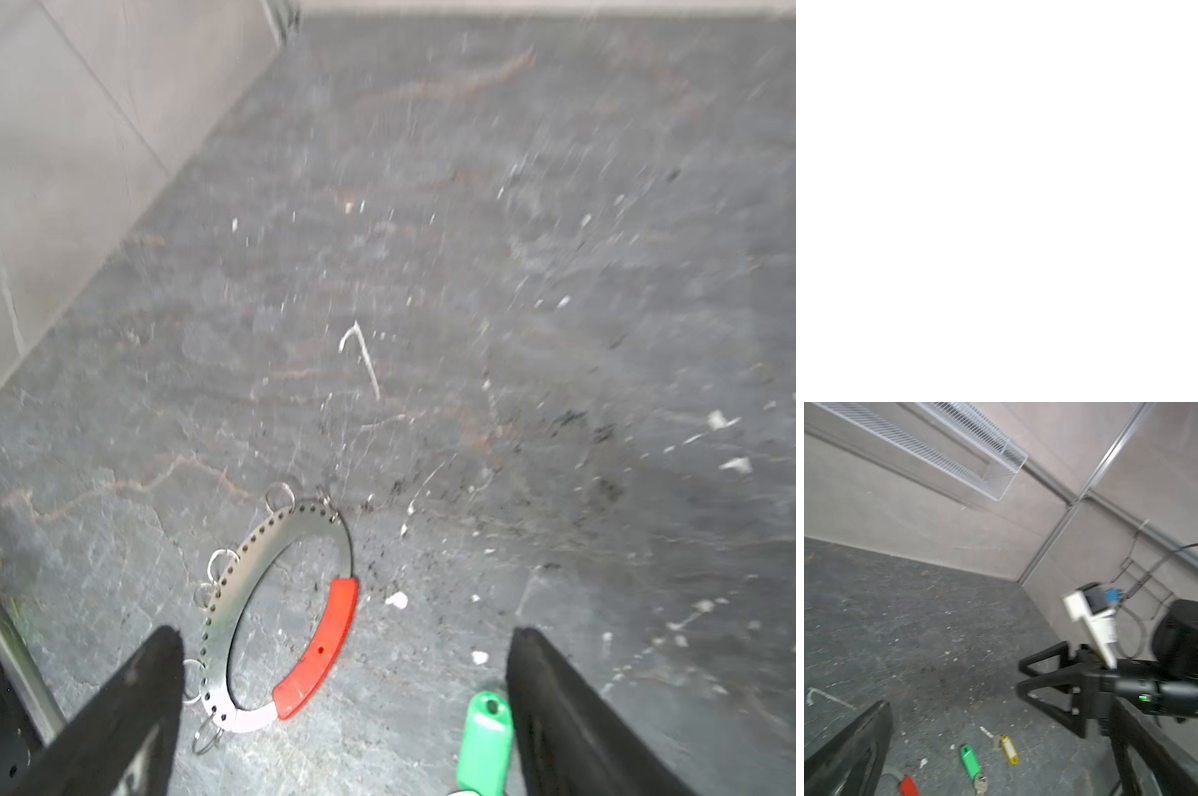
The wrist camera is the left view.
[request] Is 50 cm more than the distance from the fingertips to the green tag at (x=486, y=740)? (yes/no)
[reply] Yes.
